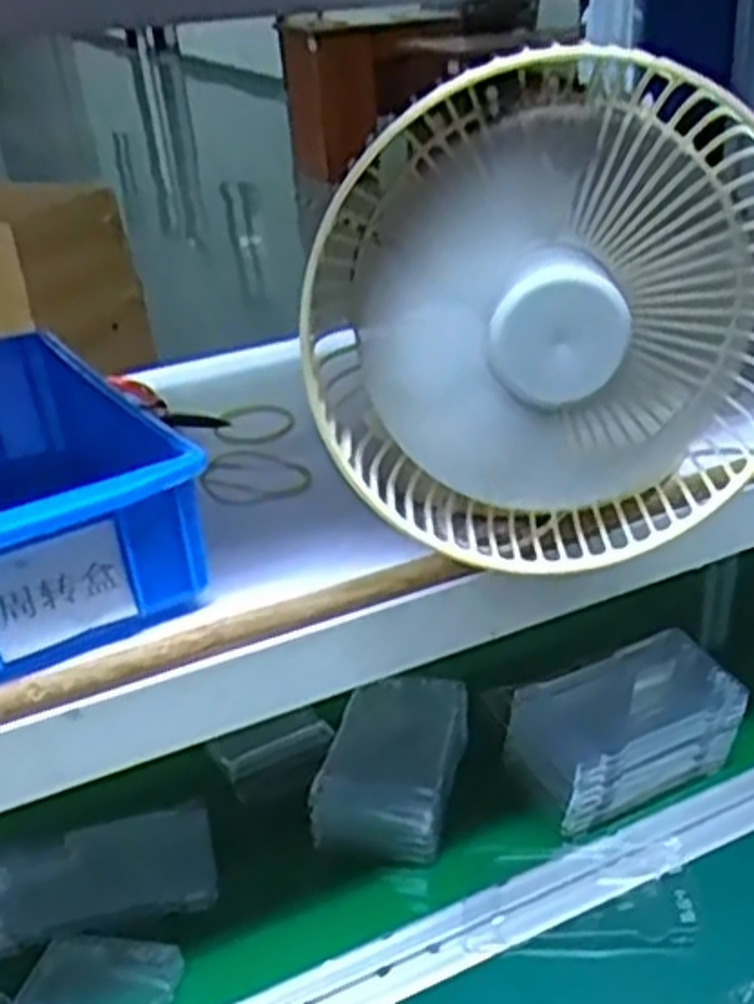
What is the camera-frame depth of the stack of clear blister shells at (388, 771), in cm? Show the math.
Opposite edges: (392, 677), (392, 865)
Real size across the line of sight: about 11.7 cm
Apparent size = 865 - 677 = 188 px
Focal length: about 1070 px
Distance = focal length * real size / apparent size = 1070 * 11.7 / 188 = 66.6 cm
